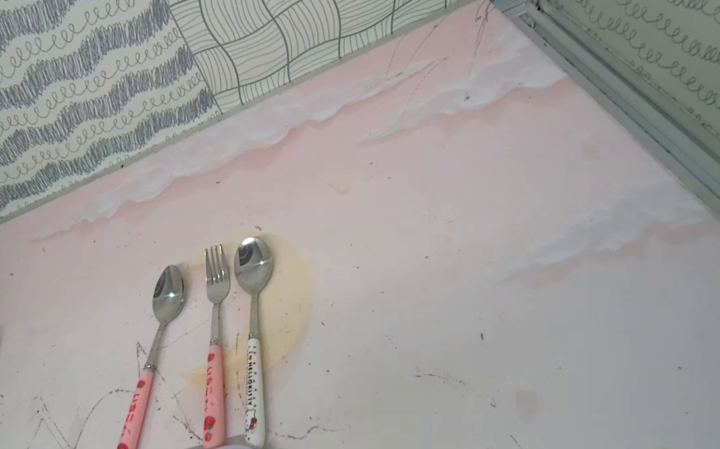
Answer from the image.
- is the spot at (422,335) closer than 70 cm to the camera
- yes
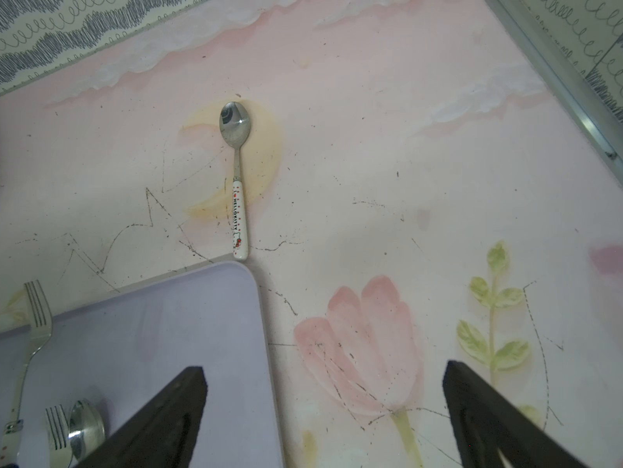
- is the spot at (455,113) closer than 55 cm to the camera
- yes
